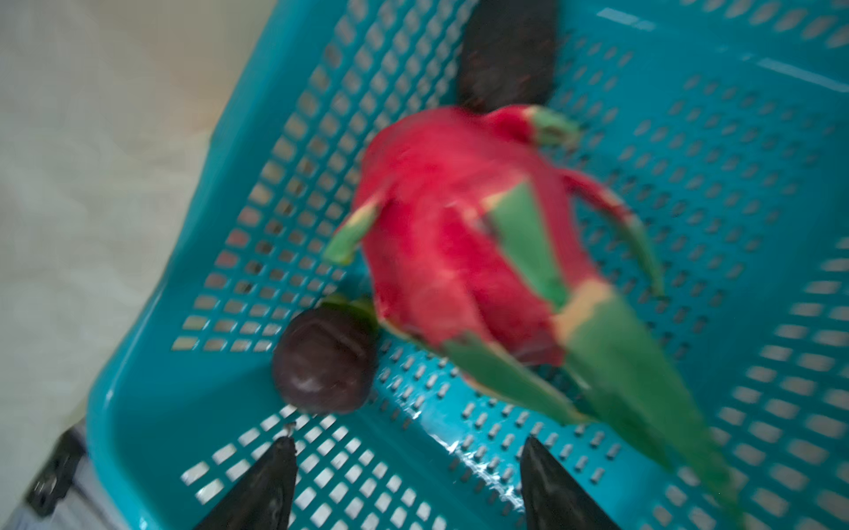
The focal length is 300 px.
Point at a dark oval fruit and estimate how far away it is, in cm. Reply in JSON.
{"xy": [325, 352], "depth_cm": 15.6}
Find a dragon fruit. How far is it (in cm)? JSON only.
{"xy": [491, 285], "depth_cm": 9.4}
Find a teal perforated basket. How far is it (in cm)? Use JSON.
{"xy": [705, 89], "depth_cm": 15.5}
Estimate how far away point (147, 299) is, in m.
0.128
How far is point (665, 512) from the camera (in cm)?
13.8
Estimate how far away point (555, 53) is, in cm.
14.0
